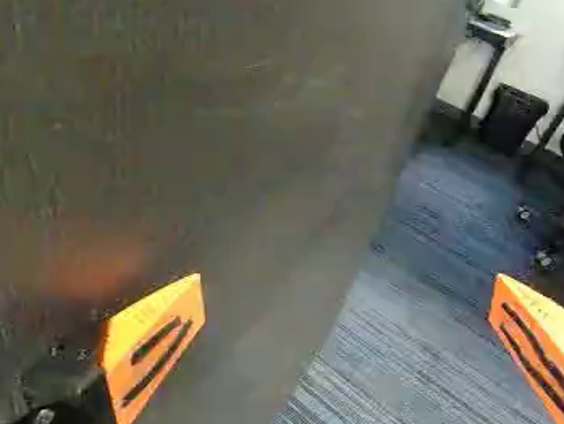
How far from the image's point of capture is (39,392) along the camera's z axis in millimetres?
120

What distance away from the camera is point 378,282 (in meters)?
1.434

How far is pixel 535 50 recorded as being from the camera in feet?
7.909

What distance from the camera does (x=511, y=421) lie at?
108.8 centimetres

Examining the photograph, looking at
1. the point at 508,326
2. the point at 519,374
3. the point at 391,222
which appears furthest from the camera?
the point at 391,222

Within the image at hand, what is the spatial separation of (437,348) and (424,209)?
0.801m

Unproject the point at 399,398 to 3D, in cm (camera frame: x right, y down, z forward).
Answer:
(34.3, 54.4, 110.1)

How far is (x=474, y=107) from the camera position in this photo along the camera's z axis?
271.9 cm

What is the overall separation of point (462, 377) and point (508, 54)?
239.6 centimetres

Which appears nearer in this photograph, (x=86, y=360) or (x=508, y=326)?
(x=86, y=360)

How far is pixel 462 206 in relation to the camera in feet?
6.446

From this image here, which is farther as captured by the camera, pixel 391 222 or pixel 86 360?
pixel 391 222

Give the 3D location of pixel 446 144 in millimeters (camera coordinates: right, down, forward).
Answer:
(1157, -467, 2561)

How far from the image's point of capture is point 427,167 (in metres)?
2.231

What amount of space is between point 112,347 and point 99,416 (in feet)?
0.068

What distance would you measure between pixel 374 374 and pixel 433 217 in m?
0.945

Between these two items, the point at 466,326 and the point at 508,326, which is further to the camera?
the point at 466,326

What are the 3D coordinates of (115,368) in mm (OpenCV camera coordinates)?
(-51, 49, 131)

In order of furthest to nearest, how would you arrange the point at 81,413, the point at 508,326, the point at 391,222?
1. the point at 391,222
2. the point at 508,326
3. the point at 81,413

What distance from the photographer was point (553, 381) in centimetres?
12.3

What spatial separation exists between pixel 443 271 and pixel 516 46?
77.37 inches

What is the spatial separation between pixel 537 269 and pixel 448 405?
944 mm

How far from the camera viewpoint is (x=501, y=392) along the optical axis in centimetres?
115.7
